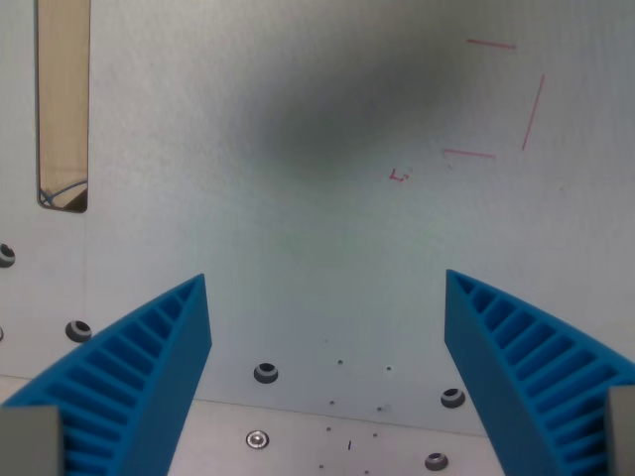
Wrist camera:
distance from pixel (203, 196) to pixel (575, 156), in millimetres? approximately 239 millimetres
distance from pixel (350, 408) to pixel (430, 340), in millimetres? approximately 82 millimetres
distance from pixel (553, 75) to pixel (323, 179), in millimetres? approximately 151 millimetres
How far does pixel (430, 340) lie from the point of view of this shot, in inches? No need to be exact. approximately 17 inches
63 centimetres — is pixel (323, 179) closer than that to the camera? yep
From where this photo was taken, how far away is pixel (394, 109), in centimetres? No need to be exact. approximately 37 centimetres
